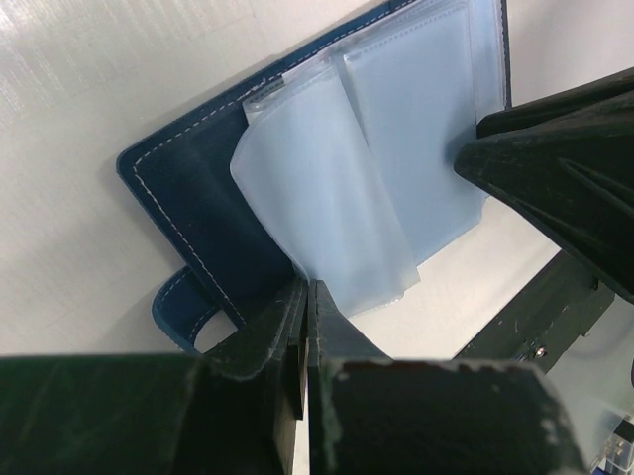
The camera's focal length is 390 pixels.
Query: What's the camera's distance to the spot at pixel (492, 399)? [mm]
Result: Somewhere near 32 mm.
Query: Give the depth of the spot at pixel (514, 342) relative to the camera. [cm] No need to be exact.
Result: I'd say 29 cm.
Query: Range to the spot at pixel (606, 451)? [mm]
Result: Somewhere near 634 mm.
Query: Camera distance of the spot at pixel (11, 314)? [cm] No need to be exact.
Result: Depth: 10 cm.
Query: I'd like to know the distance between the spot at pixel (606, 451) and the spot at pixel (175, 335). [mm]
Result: Just about 792 mm.
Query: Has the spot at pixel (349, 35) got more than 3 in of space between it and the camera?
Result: Yes.
